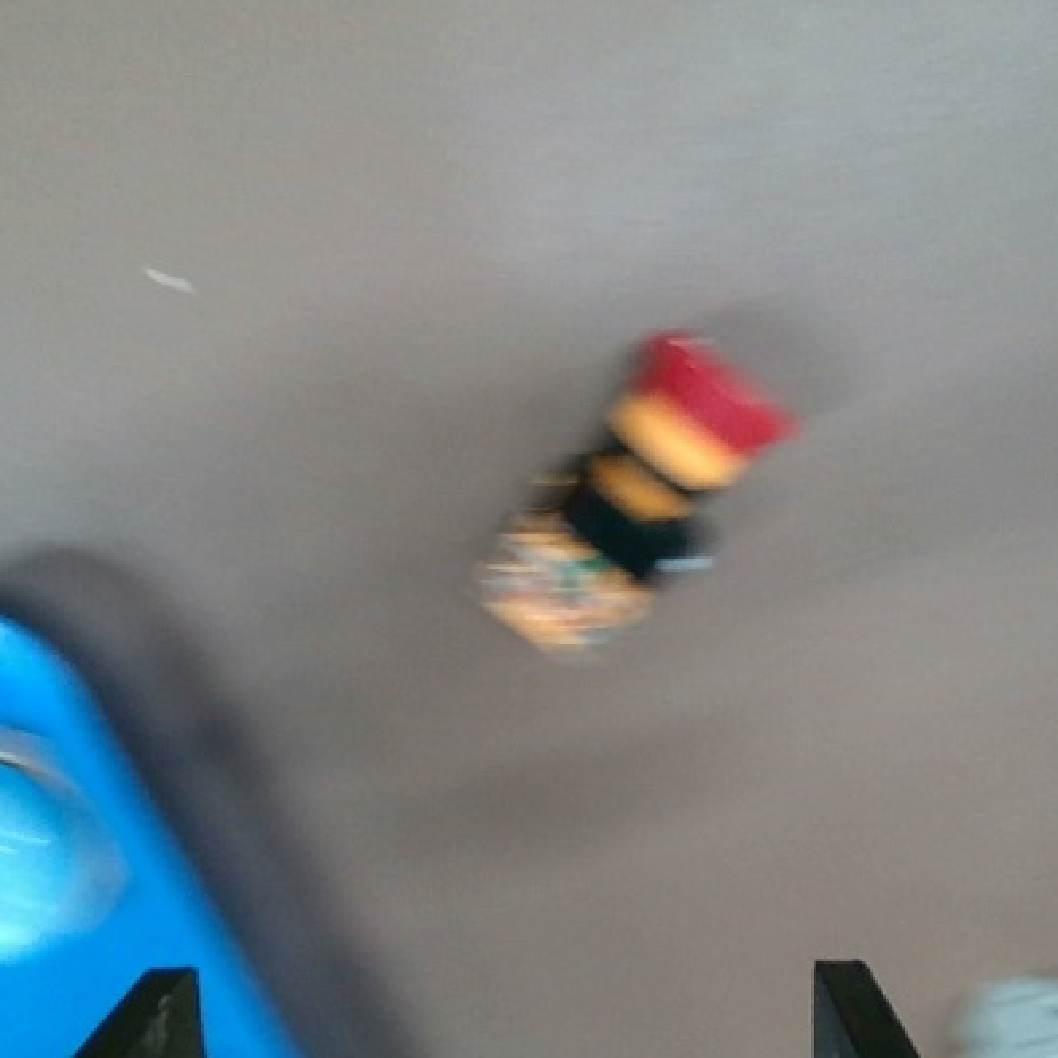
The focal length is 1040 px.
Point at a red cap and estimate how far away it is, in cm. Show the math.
Position in the image: (680, 371)
Endpoints: (699, 425), (733, 367)
Size in pixels = √((733 - 699)² + (425 - 367)²) = 67 px
Actual size ≈ 1.5 cm
Depth = focal length · actual size / size in pixels = 1040 · 1.5 / 67 = 23.3 cm
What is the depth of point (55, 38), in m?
0.24
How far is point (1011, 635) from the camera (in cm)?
27.8
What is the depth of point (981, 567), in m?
0.27
